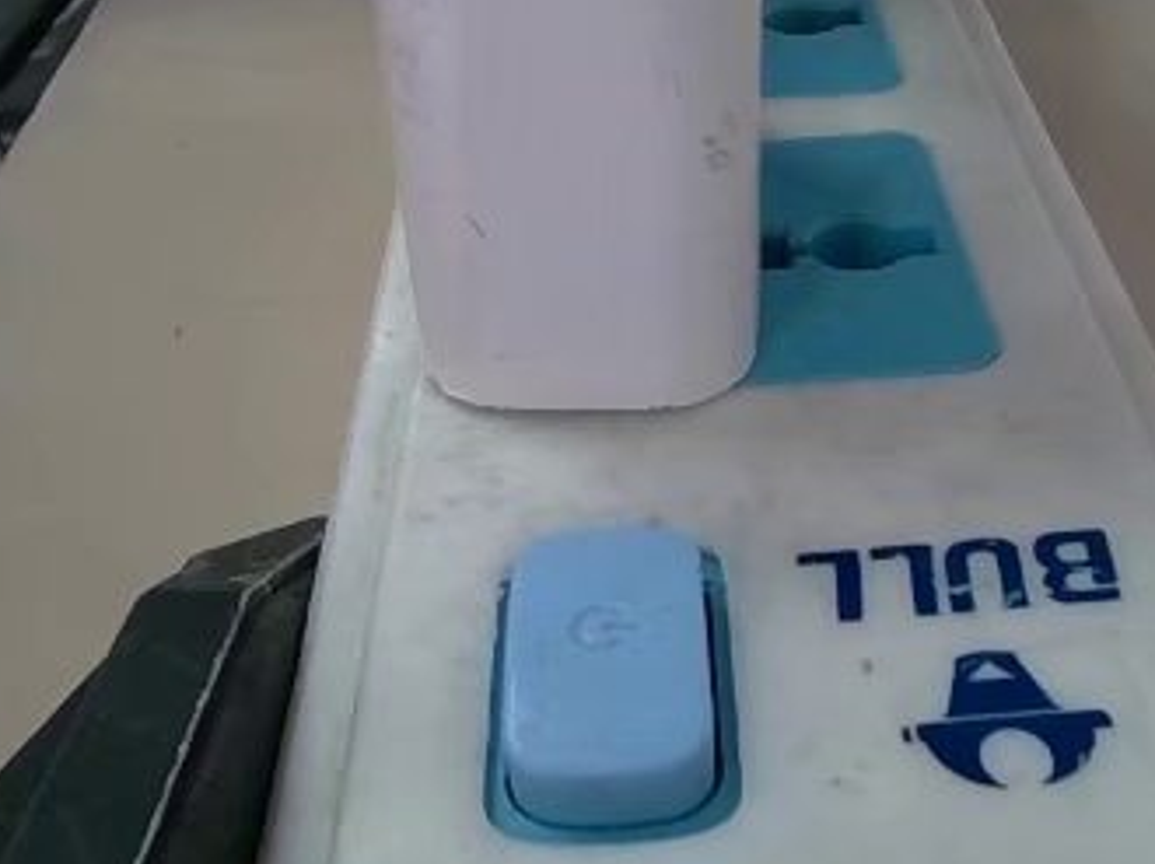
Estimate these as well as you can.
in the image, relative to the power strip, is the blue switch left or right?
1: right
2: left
2
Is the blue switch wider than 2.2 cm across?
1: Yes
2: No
2
